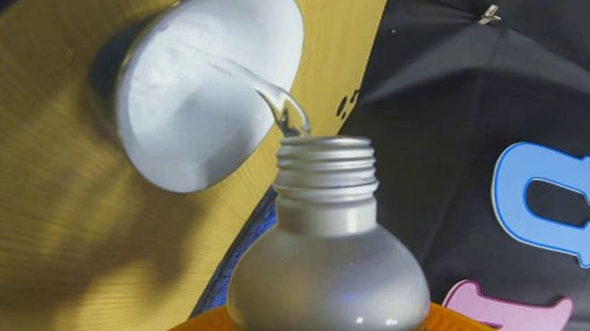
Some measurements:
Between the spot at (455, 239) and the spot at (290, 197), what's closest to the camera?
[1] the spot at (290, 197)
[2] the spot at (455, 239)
[1] the spot at (290, 197)
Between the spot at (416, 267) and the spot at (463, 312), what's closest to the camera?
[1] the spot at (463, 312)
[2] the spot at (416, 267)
[2] the spot at (416, 267)
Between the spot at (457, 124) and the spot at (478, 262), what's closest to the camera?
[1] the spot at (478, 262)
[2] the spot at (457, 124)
[1] the spot at (478, 262)
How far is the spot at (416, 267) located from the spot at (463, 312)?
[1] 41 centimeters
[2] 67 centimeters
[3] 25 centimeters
[1] 41 centimeters
